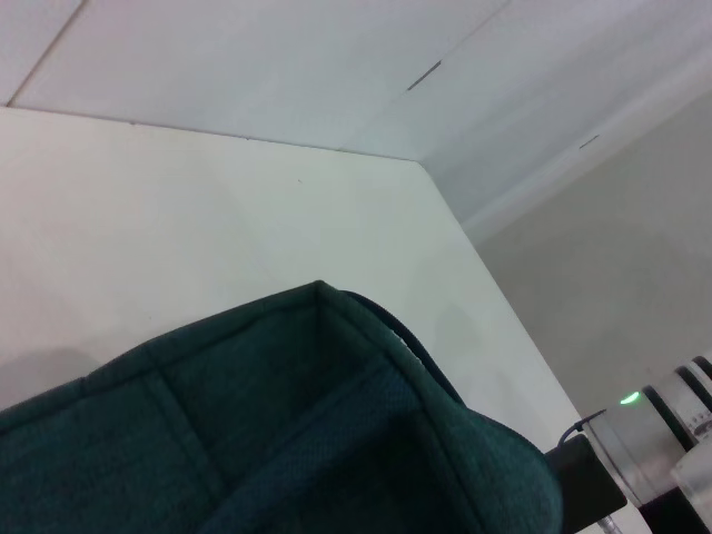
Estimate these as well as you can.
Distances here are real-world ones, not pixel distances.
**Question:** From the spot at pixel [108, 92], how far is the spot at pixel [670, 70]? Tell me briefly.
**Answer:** Straight line: 37.1 inches.

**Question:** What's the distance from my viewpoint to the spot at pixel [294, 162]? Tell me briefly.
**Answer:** 25.8 inches or so.

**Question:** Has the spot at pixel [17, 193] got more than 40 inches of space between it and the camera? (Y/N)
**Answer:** N

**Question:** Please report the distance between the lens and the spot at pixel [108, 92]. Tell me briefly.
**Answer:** Around 18.0 inches.

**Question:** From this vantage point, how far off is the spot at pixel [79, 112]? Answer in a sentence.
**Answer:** The depth is 18.2 inches.

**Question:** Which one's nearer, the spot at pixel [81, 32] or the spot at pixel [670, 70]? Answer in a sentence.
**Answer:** That's the spot at pixel [81, 32].

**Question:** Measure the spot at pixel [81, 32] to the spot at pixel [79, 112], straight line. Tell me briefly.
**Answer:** Around 3.1 inches.

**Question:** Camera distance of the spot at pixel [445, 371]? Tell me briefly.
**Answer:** 26.2 inches or so.

